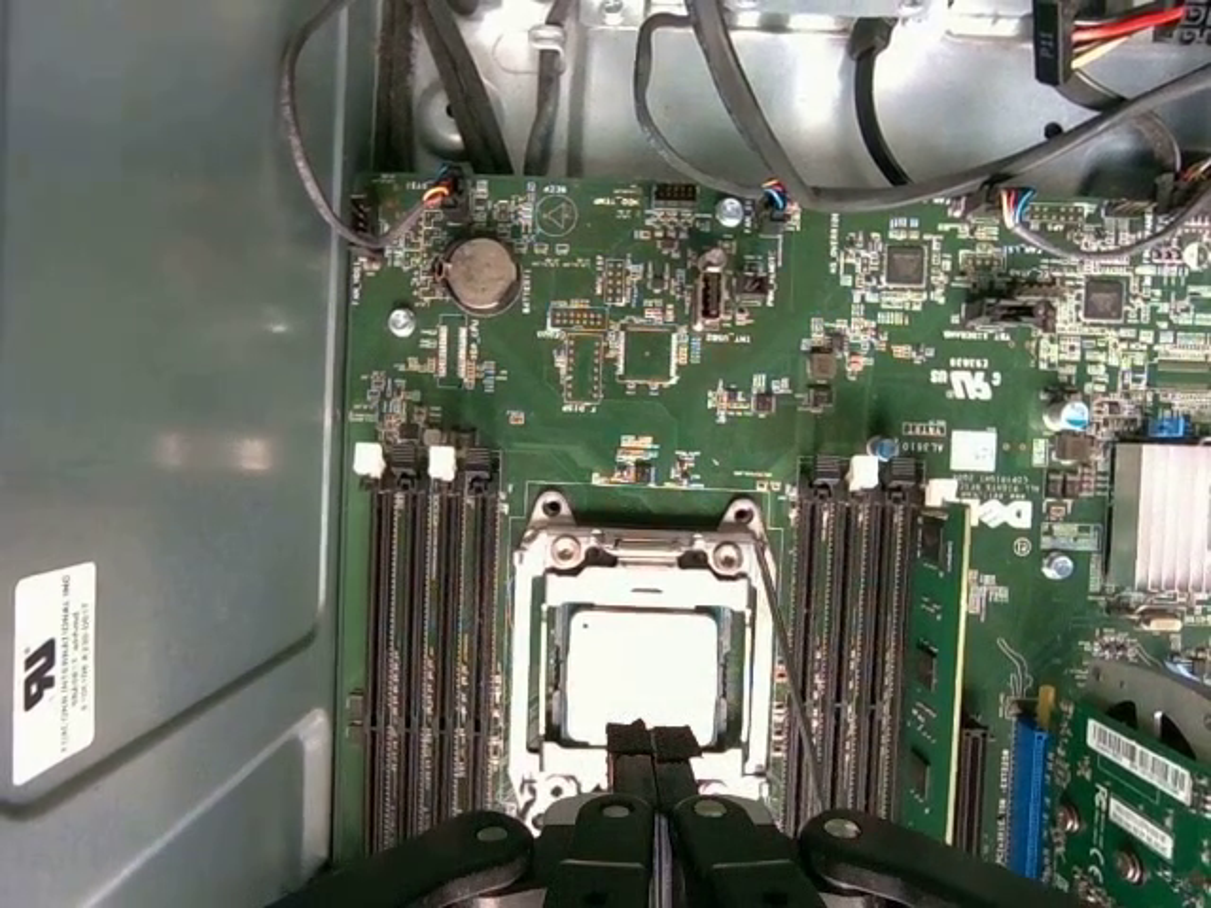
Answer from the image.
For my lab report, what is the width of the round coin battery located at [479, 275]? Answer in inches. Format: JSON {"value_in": 0.8}
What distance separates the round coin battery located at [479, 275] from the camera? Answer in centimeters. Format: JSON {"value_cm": 21.2}
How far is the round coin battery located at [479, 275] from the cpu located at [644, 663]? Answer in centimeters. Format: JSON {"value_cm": 11.9}
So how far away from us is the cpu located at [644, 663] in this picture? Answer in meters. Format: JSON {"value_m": 0.212}
